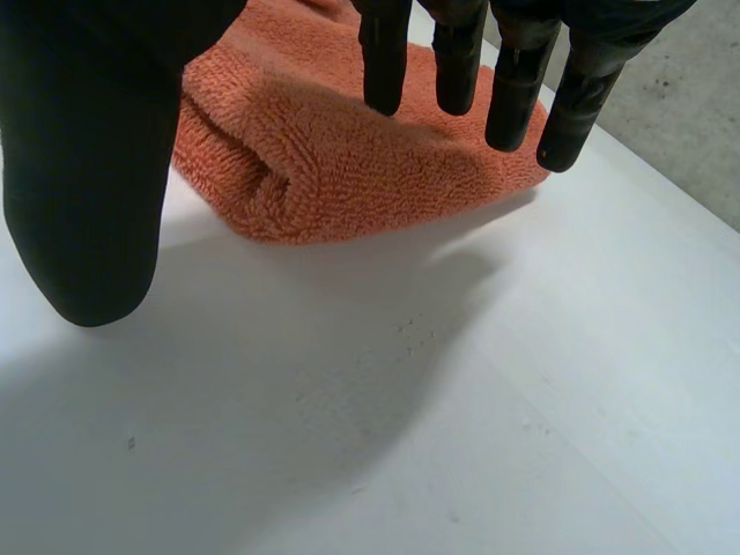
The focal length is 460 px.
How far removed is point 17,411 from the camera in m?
0.134

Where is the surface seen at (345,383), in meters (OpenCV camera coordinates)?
(-0.008, 0.043, 0.181)

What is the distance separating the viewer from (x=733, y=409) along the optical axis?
270 millimetres

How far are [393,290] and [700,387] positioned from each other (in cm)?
20.3

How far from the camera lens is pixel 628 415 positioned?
233 millimetres

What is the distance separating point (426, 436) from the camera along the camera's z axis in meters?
0.181

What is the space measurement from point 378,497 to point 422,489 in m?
0.018

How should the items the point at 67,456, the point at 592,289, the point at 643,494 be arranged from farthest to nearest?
the point at 592,289
the point at 643,494
the point at 67,456

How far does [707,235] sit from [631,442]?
331 mm

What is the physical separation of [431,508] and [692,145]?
22.59 inches

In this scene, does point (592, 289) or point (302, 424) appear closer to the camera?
point (302, 424)

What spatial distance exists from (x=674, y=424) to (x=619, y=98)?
468mm

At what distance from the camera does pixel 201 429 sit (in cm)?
14.7

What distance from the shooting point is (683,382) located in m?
0.268

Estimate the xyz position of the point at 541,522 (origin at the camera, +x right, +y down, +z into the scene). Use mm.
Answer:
(69, 98, 178)

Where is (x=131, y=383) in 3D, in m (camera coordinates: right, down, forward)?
(-0.078, 0.036, 0.150)

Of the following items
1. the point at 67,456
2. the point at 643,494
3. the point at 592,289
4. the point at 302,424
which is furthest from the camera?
the point at 592,289

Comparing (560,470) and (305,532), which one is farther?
(560,470)

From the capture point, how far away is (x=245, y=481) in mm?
143

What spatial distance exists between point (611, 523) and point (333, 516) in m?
0.125

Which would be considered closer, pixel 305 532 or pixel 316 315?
pixel 305 532

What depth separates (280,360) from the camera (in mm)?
176

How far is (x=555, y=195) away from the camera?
33.9 centimetres
